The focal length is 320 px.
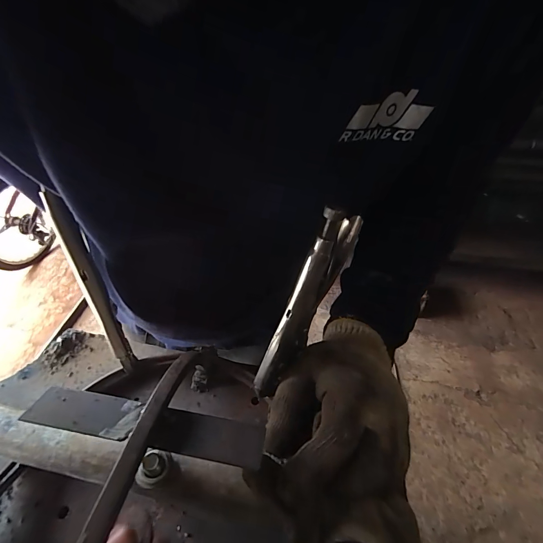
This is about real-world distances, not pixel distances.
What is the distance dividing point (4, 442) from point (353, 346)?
266mm

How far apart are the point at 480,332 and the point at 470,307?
0.175 meters

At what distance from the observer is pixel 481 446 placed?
3.523ft

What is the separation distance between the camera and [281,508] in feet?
0.583

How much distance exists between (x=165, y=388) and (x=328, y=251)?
0.438 ft

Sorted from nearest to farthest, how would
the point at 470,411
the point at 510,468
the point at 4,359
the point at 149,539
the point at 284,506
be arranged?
1. the point at 149,539
2. the point at 284,506
3. the point at 510,468
4. the point at 470,411
5. the point at 4,359

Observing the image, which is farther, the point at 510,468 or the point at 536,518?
the point at 510,468

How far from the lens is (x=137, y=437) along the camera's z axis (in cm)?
17.2

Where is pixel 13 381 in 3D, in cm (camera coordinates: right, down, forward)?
(-24.0, 10.3, 29.9)

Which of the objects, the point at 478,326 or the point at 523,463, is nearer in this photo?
the point at 523,463

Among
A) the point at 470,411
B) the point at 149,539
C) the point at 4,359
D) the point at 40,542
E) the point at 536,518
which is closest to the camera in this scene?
the point at 149,539

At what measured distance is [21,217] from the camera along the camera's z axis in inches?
62.68

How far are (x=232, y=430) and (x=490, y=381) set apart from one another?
4.591ft

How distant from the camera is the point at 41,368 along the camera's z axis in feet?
1.008

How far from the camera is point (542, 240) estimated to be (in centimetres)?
161.1

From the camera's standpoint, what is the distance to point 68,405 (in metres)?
0.196

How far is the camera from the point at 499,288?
1.648 m

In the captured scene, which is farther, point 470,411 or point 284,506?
point 470,411

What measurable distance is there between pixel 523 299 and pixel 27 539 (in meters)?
2.005

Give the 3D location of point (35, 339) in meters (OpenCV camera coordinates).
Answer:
(-0.942, 0.272, 1.283)

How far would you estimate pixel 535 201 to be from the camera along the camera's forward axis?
1270mm

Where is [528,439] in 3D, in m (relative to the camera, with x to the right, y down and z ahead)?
(0.878, 0.572, 1.096)

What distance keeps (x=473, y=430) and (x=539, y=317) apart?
813 millimetres
